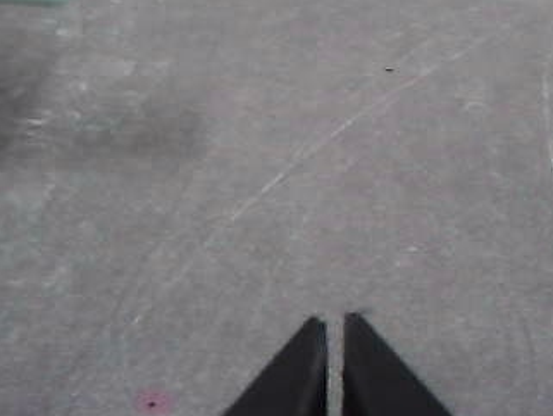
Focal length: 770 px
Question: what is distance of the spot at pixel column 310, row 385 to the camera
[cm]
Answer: Roughly 9.9 centimetres.

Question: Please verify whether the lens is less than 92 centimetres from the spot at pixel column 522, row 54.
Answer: Yes.

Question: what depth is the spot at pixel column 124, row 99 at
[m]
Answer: Roughly 0.403 metres.

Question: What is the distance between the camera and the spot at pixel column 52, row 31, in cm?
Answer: Roughly 45.4 centimetres.

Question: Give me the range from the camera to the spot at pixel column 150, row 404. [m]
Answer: Roughly 0.258 metres.

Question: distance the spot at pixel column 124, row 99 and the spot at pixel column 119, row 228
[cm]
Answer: Roughly 10.3 centimetres.

